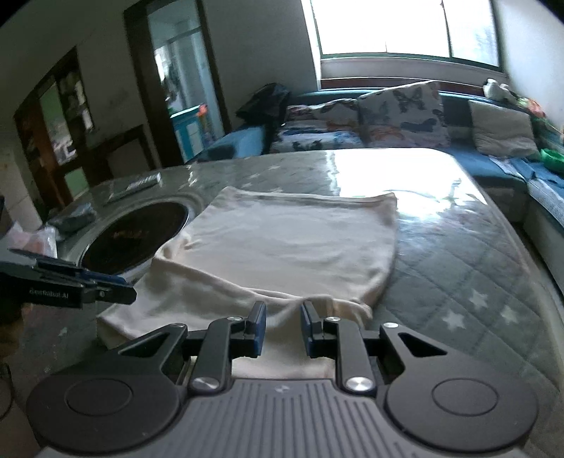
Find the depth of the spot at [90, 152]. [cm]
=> Approx. 211.5 cm
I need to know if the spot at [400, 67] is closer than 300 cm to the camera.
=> Yes
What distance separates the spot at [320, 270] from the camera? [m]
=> Approx. 0.261 m
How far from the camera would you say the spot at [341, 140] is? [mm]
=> Approx. 1533 mm
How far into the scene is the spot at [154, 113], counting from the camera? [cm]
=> Approx. 213.6 cm
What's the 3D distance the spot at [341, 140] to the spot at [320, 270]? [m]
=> Approx. 1.481 m
